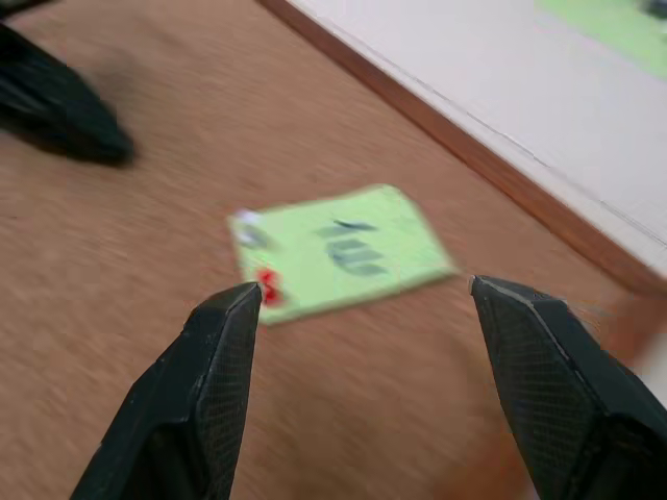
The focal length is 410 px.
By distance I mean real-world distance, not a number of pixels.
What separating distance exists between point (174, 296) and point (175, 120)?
0.101 metres

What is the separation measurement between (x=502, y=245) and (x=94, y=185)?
178 millimetres

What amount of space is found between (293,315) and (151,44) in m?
0.199

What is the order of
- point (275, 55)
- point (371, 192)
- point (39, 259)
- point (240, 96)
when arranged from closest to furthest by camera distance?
point (39, 259), point (371, 192), point (240, 96), point (275, 55)

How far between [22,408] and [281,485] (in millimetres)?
81

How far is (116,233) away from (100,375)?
0.057m

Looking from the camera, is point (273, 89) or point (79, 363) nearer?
point (79, 363)

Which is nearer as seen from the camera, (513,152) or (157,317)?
(157,317)

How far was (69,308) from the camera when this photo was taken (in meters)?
0.140

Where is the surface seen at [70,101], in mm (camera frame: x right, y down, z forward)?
(-112, -64, 175)

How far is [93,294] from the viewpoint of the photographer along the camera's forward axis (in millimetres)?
144

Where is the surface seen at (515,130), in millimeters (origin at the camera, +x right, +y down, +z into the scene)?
(114, -74, 250)

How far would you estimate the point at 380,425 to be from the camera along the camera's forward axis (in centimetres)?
12.9

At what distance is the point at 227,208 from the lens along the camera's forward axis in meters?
0.173

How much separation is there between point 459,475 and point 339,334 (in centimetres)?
5.7

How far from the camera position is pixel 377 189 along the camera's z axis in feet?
0.621

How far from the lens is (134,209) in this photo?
16.8cm

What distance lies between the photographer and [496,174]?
20.3 cm

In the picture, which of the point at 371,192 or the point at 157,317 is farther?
the point at 371,192

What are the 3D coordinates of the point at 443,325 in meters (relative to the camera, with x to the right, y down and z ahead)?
(0.043, 0.028, 0.153)

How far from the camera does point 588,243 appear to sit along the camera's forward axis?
182 millimetres

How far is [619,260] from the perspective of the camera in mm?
178

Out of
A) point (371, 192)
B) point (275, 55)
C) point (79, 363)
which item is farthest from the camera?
point (275, 55)
